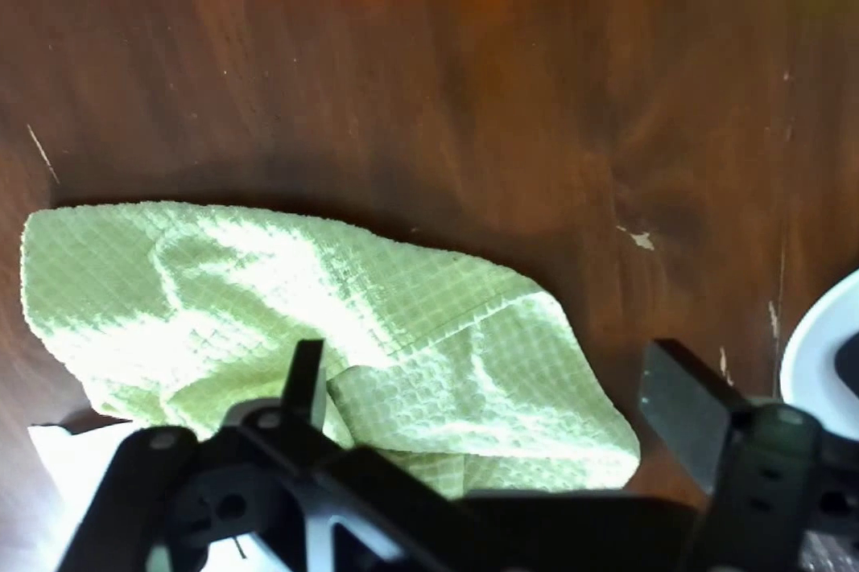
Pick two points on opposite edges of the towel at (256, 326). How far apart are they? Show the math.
Physical size ~ 36.4 cm
Edge pixels: (20, 272), (618, 411)
Size in the image = sqrt((618 - 20)**2 + (411 - 272)**2) = 614 px
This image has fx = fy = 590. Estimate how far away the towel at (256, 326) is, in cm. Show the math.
Depth = focal length * physical size / size in the image = 590 * 36.4 / 614 = 35.0 cm
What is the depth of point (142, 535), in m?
0.09
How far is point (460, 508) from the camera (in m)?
0.08
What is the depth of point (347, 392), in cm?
37.0
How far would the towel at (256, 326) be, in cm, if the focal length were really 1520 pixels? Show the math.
Depth = focal length * physical size / size in the image = 1520 * 36.4 / 614 = 90.1 cm
